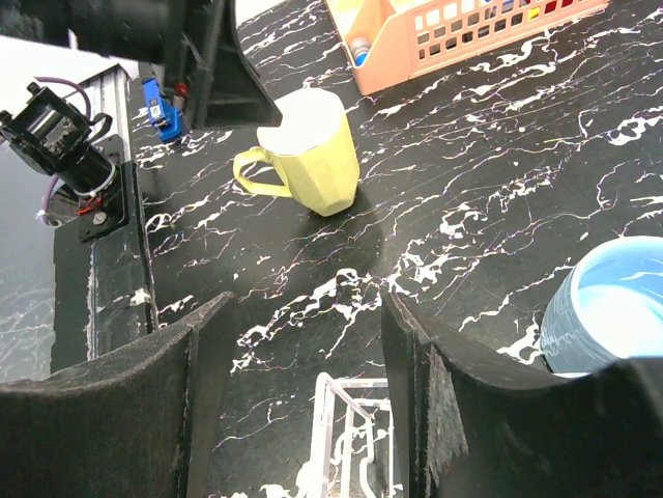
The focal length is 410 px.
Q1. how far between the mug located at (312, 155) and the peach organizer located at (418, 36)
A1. About 248 mm.

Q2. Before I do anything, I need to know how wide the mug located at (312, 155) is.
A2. About 101 mm.

